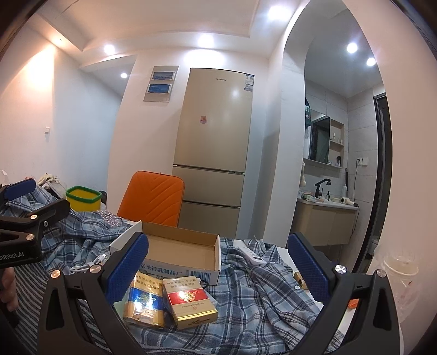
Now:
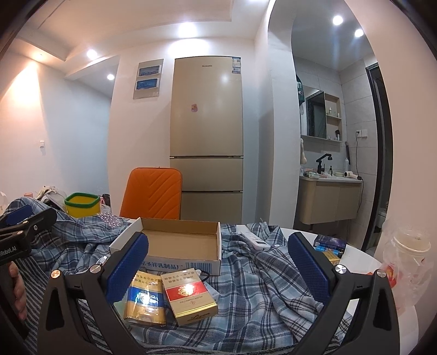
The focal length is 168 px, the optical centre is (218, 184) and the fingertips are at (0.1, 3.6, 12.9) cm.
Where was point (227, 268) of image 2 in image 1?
[224, 279]
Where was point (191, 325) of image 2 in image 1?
[189, 329]
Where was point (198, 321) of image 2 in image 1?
[196, 326]
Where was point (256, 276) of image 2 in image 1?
[252, 289]
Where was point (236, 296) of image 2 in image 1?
[233, 305]
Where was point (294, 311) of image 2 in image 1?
[287, 323]
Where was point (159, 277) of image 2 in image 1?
[160, 281]
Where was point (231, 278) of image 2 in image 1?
[228, 289]
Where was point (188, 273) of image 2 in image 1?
[189, 280]
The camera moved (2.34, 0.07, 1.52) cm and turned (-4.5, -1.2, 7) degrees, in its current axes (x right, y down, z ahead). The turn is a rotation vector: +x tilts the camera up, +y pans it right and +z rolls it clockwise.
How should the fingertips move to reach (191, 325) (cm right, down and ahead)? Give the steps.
In image 1: (189, 329)
Lens distortion: too large to triangulate
Estimated depth: about 17.0 cm
Right of the camera: about -3.7 cm
Down from the camera: about 19.6 cm
Offset = (right, down, depth) - fingertips = (-3.7, 19.6, 17.0) - (0.1, 3.6, 12.9) = (-3.8, 16.0, 4.1) cm
Between the fingers? no
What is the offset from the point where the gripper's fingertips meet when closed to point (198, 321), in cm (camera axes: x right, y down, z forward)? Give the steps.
In image 1: (196, 326)
Lens distortion: too large to triangulate
Estimated depth: about 17.8 cm
Right of the camera: about -2.8 cm
Down from the camera: about 19.4 cm
Offset = (right, down, depth) - fingertips = (-2.8, 19.4, 17.8) - (0.1, 3.6, 12.9) = (-2.9, 15.8, 4.9) cm
Between the fingers? no
